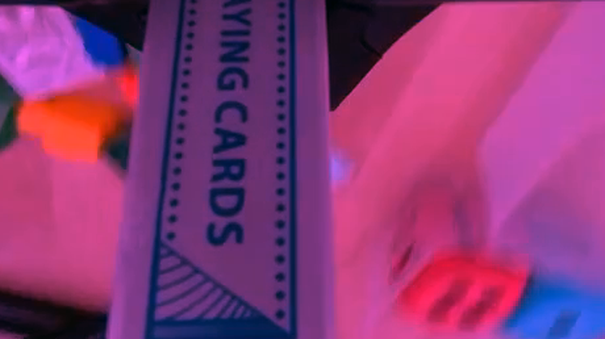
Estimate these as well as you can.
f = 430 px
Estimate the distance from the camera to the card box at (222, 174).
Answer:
5 cm
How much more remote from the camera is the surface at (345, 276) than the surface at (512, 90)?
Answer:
15 cm
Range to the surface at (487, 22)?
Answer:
25 cm
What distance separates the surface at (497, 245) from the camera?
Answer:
26 cm
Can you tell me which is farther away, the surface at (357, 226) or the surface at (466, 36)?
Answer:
The surface at (357, 226)
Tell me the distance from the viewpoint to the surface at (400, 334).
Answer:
48 cm
